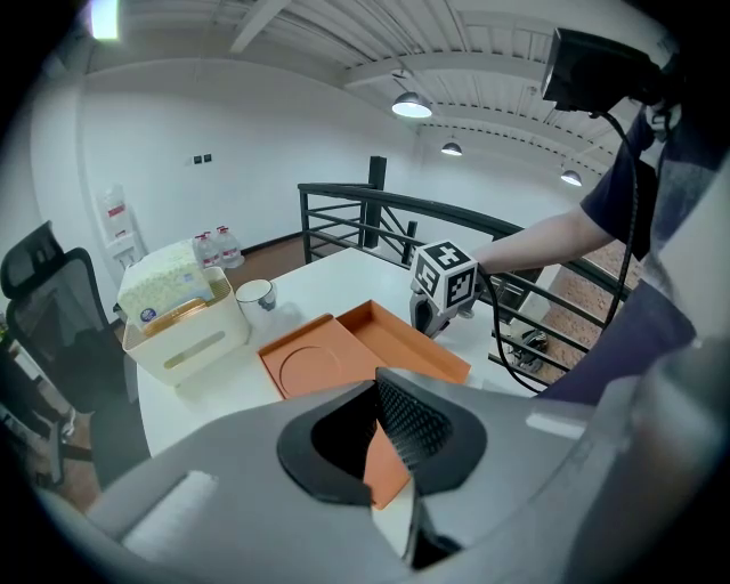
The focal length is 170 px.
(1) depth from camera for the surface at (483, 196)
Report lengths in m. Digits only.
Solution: 3.186
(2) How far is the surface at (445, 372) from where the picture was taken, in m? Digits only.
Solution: 0.299
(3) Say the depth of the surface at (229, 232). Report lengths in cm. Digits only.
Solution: 181.9
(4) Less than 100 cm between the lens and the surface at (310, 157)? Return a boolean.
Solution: false
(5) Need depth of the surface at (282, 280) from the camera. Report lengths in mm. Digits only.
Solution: 494
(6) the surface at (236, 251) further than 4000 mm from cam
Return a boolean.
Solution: false
